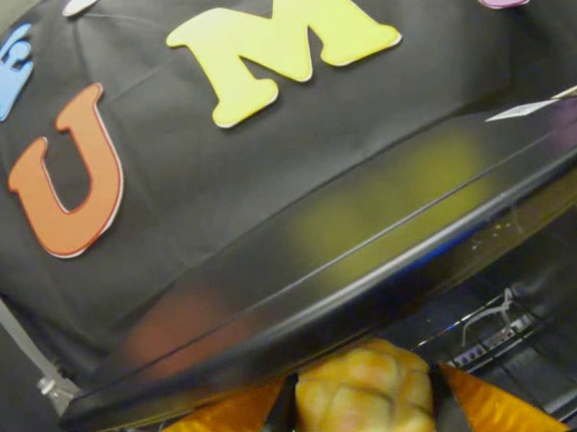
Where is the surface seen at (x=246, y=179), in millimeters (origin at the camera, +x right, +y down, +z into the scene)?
(-64, -62, 486)

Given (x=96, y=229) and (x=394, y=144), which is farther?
(x=96, y=229)

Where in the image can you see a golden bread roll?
(366, 404)

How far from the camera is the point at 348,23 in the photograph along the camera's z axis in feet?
1.557

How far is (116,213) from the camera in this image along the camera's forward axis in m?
0.518

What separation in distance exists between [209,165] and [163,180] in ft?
0.277

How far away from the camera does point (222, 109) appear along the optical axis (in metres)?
0.497

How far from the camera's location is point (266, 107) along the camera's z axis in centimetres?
48.6

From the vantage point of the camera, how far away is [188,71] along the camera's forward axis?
1.687 ft

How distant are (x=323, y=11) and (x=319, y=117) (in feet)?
0.851

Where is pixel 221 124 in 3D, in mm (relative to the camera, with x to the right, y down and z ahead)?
(-111, -164, 496)

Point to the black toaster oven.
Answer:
(416, 208)

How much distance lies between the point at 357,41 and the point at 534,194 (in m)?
0.518

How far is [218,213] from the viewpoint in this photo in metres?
0.491

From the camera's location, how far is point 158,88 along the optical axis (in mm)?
520

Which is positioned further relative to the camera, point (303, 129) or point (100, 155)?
point (100, 155)

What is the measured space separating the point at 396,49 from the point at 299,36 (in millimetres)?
164

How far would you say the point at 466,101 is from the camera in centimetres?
44.2
